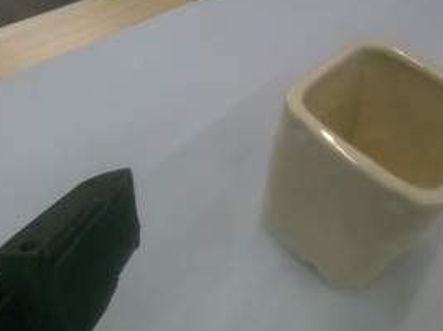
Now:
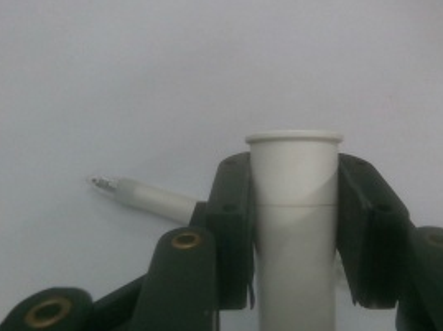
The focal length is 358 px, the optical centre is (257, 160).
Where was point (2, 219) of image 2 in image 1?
out of view
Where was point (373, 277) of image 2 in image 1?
on the gripper
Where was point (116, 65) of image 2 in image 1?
out of view
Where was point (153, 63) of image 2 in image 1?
out of view
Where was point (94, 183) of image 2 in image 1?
out of view
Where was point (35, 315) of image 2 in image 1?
on the gripper
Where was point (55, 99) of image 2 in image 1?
out of view
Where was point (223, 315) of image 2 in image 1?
out of view
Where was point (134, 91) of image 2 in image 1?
out of view
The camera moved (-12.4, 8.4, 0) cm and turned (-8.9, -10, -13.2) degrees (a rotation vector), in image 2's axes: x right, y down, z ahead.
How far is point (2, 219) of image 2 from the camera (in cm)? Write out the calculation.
In image 1: out of view, so can't triangulate
Estimated depth ≈ 15.6 cm
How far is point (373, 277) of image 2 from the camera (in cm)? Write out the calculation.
In image 1: it moves with the camera, so can't triangulate
Estimated depth ≈ 7.5 cm
